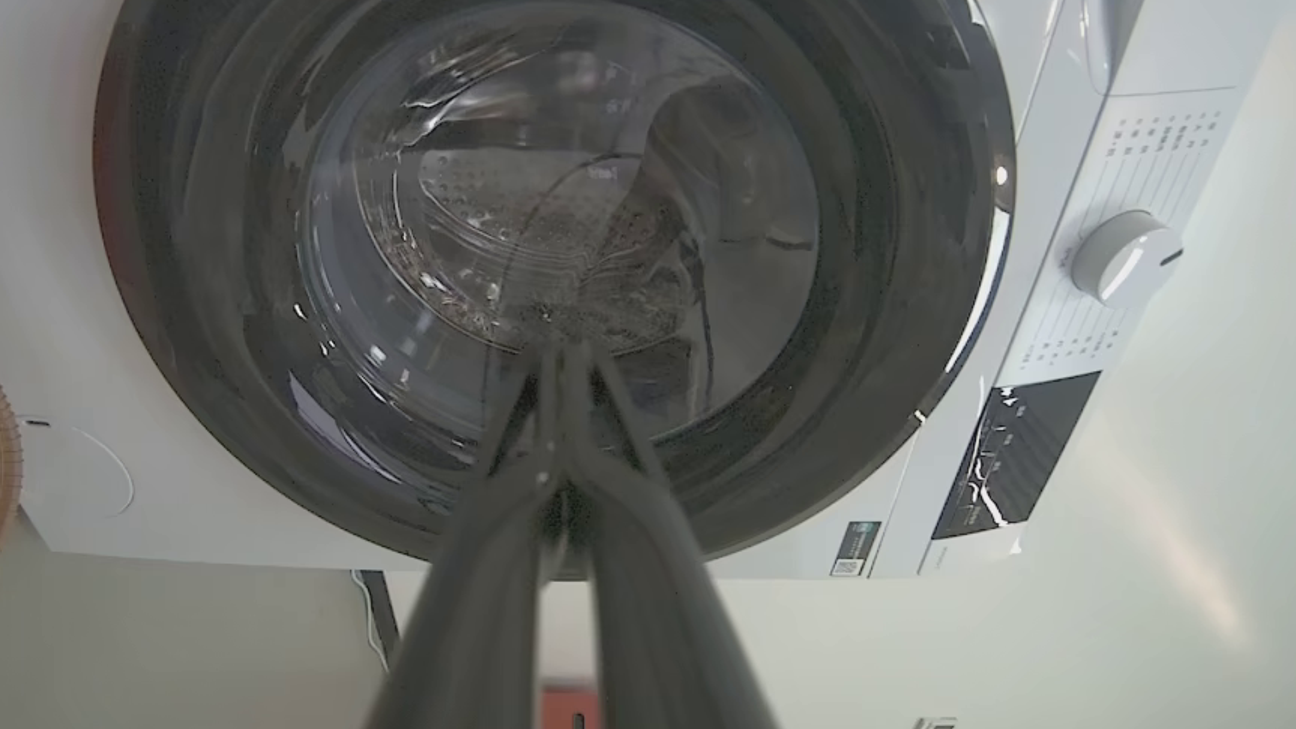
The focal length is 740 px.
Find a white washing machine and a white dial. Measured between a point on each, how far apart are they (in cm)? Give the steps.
White washing machine: at (364, 54), depth: about 39.4 cm
White dial: at (1131, 250), depth: about 43.6 cm
Gap across the image: about 45.8 cm
Depth gap = 43.6 - 39.4 = 4.2 cm
Total distance = sqrt(gap across the image^2 + depth gap^2) = sqrt(45.8^2 + 4.2^2) = 46.0 cm
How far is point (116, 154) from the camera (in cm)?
38.7
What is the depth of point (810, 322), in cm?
44.3
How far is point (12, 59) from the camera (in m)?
0.401
